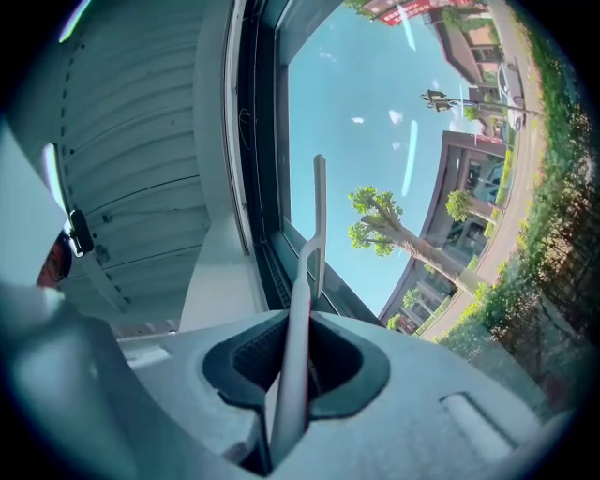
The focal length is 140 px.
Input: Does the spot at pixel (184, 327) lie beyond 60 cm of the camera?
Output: no
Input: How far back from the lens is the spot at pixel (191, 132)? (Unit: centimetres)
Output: 82.8 cm
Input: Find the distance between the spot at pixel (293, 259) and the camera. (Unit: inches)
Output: 14.2 in
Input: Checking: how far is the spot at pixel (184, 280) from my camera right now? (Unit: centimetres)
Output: 136.6 cm
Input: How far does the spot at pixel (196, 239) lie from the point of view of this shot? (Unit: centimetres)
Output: 125.9 cm
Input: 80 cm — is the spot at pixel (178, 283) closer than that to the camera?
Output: no
